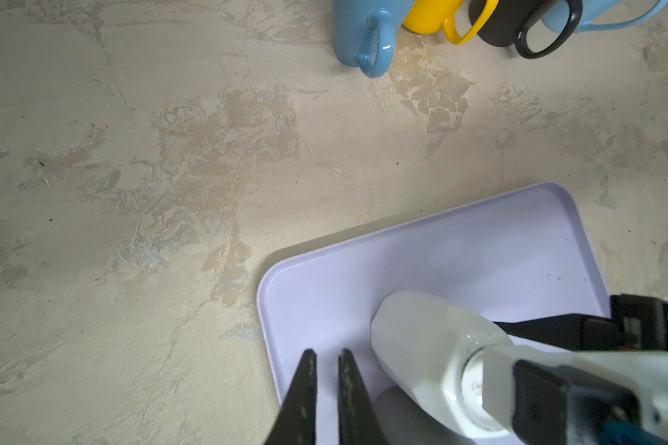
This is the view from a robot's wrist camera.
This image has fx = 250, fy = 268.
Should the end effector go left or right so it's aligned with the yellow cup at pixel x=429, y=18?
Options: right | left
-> right
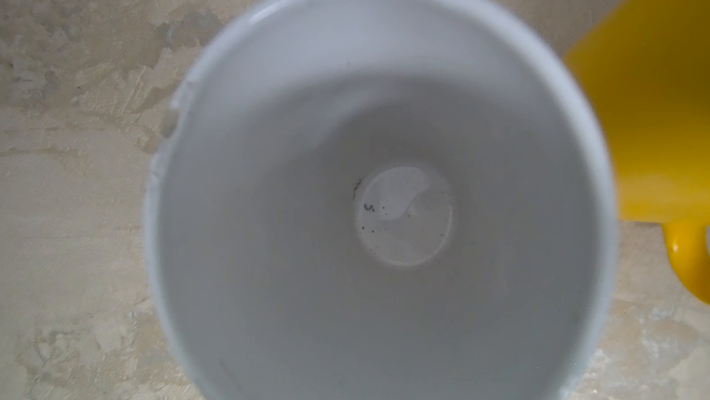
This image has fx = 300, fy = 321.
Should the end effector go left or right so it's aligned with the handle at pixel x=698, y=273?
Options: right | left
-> right
